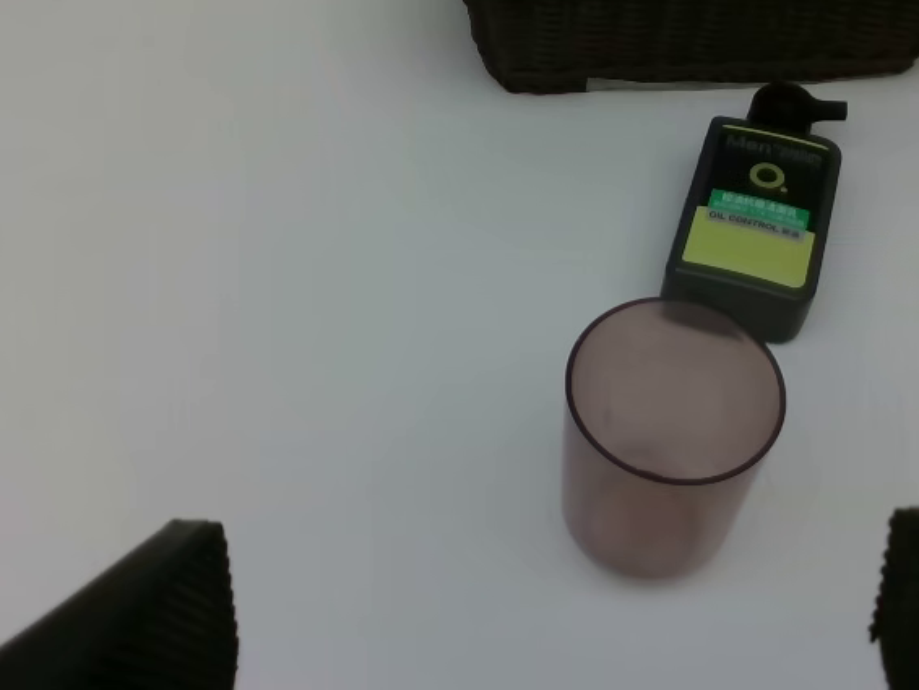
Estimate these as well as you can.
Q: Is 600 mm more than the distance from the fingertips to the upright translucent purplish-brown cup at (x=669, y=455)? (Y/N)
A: Y
